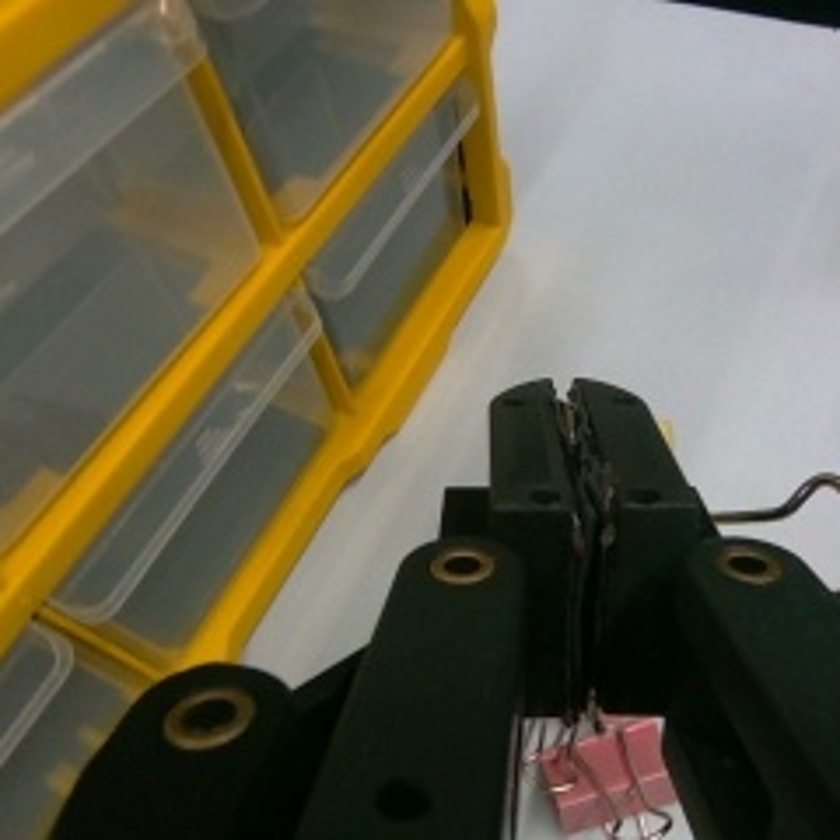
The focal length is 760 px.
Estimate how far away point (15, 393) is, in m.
0.171
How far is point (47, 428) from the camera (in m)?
0.182
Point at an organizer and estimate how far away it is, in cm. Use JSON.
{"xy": [187, 505], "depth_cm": 21.7}
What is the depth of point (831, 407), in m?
0.326
